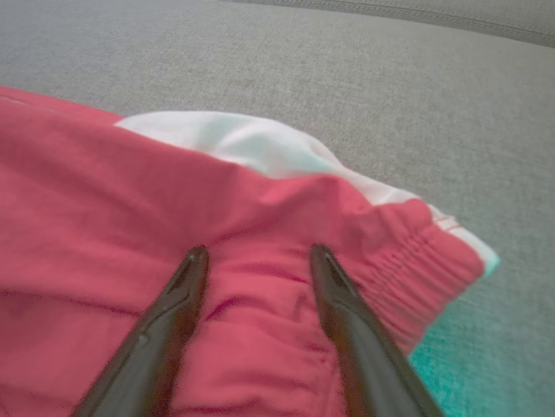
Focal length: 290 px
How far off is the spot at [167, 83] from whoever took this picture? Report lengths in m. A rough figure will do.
About 0.16 metres
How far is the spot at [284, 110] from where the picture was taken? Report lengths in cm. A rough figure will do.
About 15 centimetres
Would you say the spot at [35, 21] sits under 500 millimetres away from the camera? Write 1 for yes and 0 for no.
1
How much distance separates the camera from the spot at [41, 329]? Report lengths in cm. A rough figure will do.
About 8 centimetres
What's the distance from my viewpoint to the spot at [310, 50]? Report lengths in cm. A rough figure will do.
About 19 centimetres
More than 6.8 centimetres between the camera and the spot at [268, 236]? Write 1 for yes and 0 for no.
1
